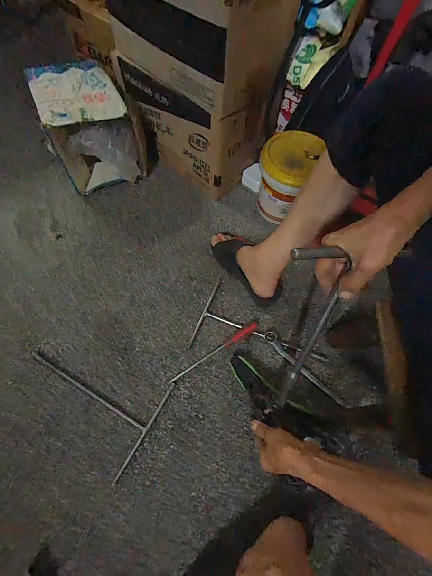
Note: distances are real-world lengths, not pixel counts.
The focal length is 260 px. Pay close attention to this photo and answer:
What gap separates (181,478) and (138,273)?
1.474 ft

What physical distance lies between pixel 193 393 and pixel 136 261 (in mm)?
357

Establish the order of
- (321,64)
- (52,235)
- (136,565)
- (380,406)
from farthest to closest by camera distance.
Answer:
1. (52,235)
2. (321,64)
3. (380,406)
4. (136,565)

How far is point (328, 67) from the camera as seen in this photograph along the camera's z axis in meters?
0.596

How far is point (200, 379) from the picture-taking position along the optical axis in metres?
0.563

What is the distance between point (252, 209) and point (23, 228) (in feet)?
2.085

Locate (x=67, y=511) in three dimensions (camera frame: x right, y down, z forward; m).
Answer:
(-0.255, 0.384, 0.455)

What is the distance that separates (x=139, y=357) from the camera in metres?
0.578

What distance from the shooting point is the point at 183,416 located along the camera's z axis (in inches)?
20.86

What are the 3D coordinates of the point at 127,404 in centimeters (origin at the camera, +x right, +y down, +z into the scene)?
(-17.8, 23.6, 53.5)

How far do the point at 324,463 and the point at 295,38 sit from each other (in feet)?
2.673

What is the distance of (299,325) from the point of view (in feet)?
2.033

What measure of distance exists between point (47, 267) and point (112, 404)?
394mm

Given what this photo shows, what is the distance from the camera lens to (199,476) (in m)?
0.493

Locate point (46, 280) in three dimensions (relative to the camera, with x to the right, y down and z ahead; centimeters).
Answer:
(-42.7, -2.0, 66.7)

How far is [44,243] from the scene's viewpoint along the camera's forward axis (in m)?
0.711

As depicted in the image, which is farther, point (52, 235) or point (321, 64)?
point (52, 235)

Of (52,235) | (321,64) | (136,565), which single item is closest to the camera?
(136,565)

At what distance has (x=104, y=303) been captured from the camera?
0.633 meters

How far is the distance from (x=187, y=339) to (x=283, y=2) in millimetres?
705

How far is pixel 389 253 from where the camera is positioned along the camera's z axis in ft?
0.913

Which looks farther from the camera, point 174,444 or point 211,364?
point 211,364

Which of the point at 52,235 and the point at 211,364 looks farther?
the point at 52,235
